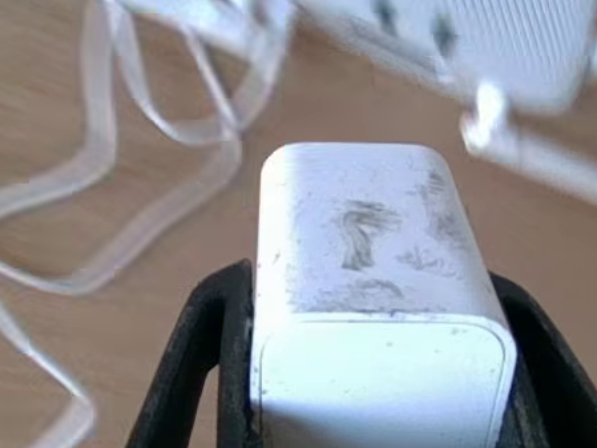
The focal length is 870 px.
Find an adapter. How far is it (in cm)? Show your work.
Position in the image: (371, 376)
Edge pixels: (250, 392), (511, 392)
Size in the image = 511 - 250 = 261 px
Actual size: about 2.9 cm
Depth = focal length * actual size / size in the image = 870 * 2.9 / 261 = 9.7 cm
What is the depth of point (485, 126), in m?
0.367
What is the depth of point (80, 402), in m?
0.316
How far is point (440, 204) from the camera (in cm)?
11.1
